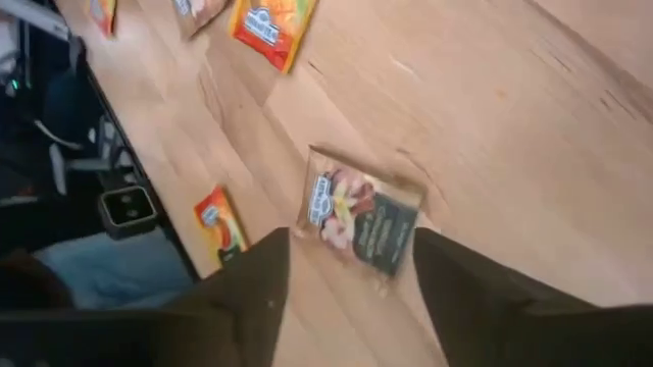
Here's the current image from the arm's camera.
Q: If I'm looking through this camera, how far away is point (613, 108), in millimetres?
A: 114 millimetres
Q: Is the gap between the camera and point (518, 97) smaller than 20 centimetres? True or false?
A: true
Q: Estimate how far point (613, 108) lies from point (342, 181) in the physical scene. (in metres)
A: 0.123 metres
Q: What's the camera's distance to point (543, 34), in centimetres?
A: 12.3 centimetres
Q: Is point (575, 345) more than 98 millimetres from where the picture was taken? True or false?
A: false
